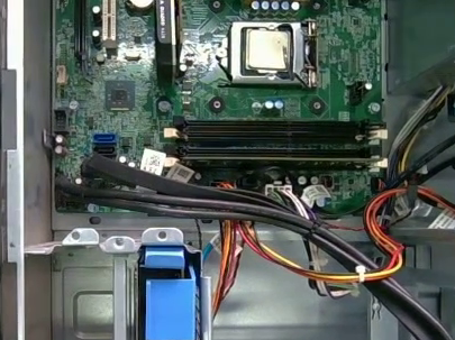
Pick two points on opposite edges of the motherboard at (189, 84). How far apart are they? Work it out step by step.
True size ≈ 24.5 cm
Endpoints: (54, 84), (381, 84)
Size in pixels = 381 − 54 = 327 px
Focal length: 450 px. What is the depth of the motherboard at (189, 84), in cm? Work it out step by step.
Distance from the camera = focal length × true size ÷ size in pixels = 450 × 24.5 ÷ 327 = 33.7 cm
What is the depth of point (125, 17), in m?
0.328
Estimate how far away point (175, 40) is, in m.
0.267
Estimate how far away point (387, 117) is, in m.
0.344
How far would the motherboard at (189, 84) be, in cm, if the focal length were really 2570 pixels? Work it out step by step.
Distance from the camera = focal length × true size ÷ size in pixels = 2570 × 24.5 ÷ 327 = 192.6 cm
